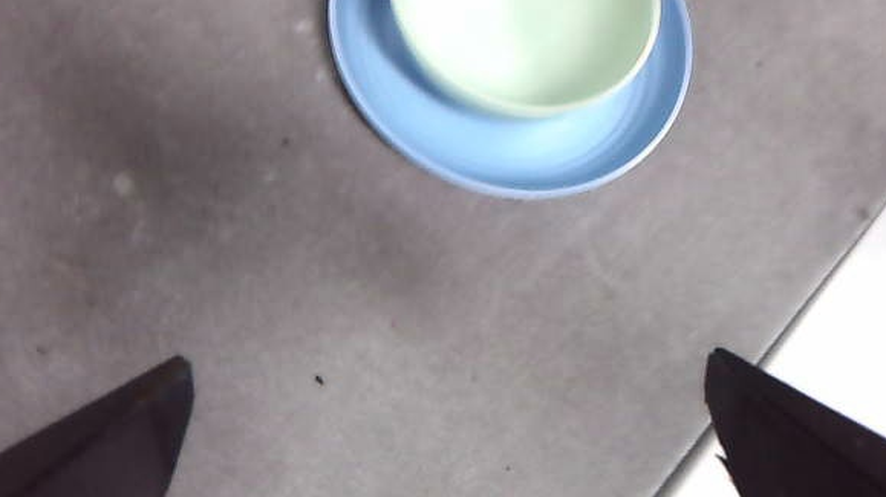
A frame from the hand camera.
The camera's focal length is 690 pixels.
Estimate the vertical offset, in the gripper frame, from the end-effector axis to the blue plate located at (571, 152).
down by 0.034 m

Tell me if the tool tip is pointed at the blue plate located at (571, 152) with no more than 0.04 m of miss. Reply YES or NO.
NO

